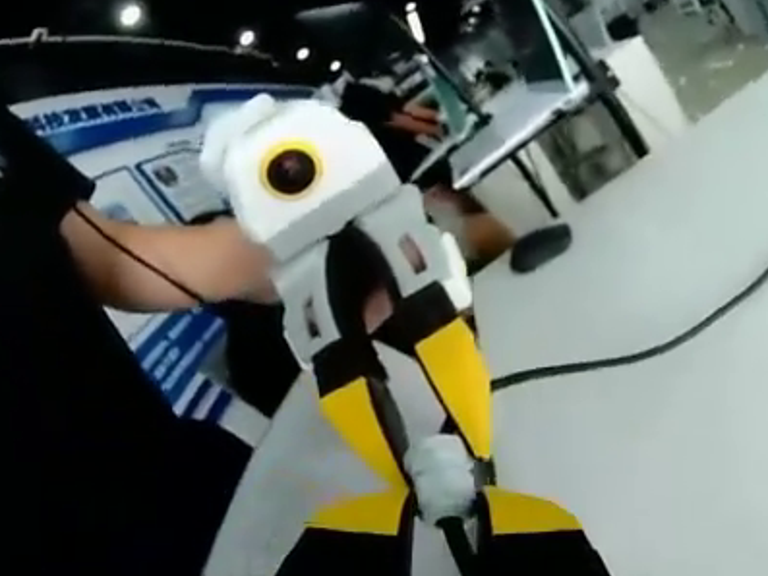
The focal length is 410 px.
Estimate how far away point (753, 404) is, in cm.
20.0
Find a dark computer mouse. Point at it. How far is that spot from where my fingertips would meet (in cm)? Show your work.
Where the fingertips would meet: at (442, 480), depth ≈ 12.5 cm
Dark computer mouse: at (538, 246), depth ≈ 53.3 cm
Ahead = object depth − fingertip depth = 53.3 − 12.5 = 40.8 cm
Right of the fingertips ≈ 14.1 cm
Down from the fingertips ≈ -12.5 cm
Total distance = √(ahead² + right² + down²) = √(40.8² + 14.1² + (-12.5)²) = 44.9 cm
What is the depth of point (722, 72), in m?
2.342
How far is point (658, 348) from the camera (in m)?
0.295
